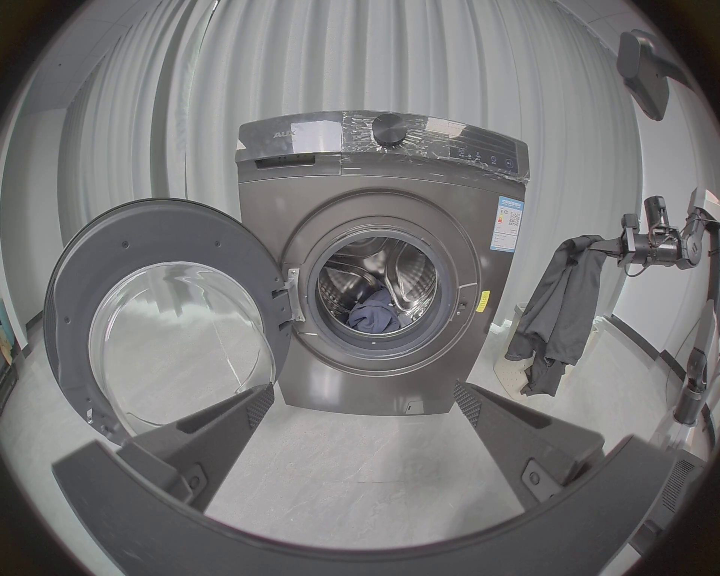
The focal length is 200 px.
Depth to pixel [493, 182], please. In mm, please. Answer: Approximately 291 millimetres.
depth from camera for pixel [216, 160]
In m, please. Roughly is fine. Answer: 0.75 metres or so.
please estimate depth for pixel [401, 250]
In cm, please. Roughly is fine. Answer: Around 66 centimetres.
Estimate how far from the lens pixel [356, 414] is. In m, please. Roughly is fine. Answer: Roughly 0.61 metres.
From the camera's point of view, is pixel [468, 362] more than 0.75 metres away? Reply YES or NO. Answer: NO
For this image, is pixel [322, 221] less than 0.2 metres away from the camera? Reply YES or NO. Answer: NO
